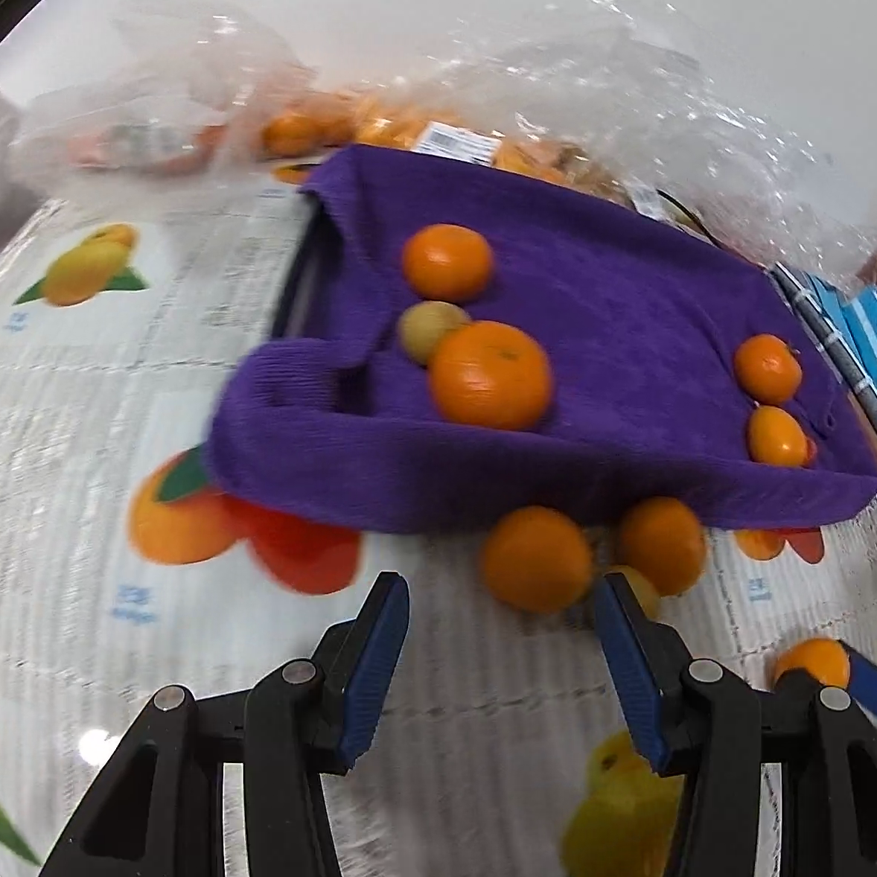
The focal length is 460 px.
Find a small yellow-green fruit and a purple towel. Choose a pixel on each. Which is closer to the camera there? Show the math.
Small yellow-green fruit: at (429, 332), depth ≈ 15.7 cm
Purple towel: at (623, 323), depth ≈ 23.9 cm
Depths: 15.7 < 23.9
Answer: small yellow-green fruit
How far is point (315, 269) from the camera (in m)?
0.169
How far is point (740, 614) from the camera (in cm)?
17.0
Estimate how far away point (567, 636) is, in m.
0.142
